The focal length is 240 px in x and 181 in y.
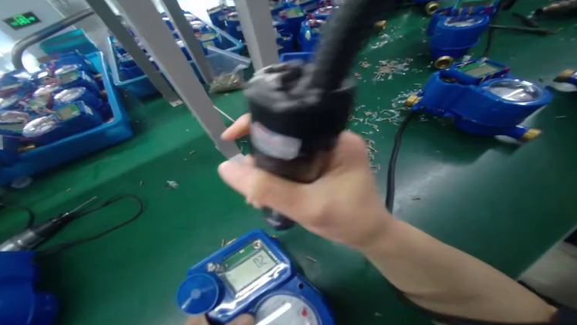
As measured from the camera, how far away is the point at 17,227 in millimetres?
385

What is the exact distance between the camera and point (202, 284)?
0.719 feet

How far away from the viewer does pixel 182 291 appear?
215 mm

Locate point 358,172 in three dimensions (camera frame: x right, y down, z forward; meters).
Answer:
(0.037, 0.007, 0.137)

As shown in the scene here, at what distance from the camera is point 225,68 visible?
604 millimetres

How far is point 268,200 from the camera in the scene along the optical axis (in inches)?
4.43

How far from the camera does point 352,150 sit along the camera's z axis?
0.136m

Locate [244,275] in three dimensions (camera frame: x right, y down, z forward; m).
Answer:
(-0.044, 0.146, 0.238)

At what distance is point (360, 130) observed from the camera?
48.4 cm

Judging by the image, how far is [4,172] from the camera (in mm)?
423

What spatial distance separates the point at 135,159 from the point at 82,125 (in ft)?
0.447

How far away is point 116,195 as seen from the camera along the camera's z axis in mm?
444

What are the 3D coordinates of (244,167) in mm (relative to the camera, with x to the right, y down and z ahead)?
(-22, 3, 119)
